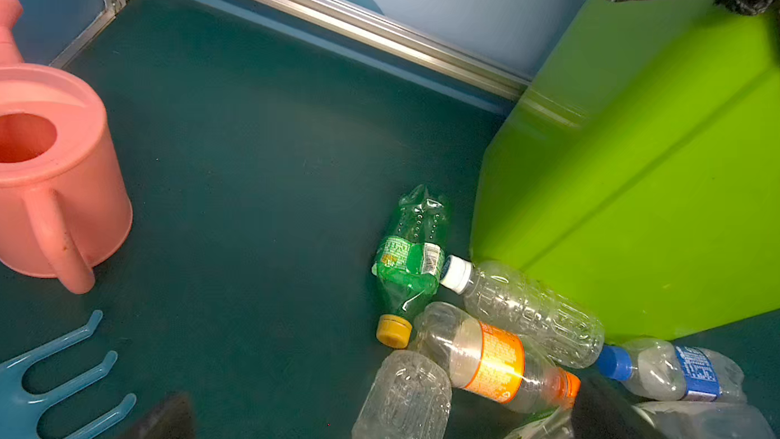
[request] If the end effector travels 200 millimeters straight along where it's pointed, does it stop short of the crushed green bottle at (408, 261)?
[reply] yep
[request] Which way must you shift to be aligned with the crushed green bottle at (408, 261): left or right?
[reply] right
[request] Determine if the white cap at (460, 268) is positioned left of the end effector.
[reply] nope
[request] Is the blue-capped bottle at (662, 371) further left than the gripper is?
[reply] nope
[request] How far in front of the tool tip does the white cap at (460, 268) sit along the gripper's pointing direction, ignoring sideways offset in mm?
[reply] 236 millimeters
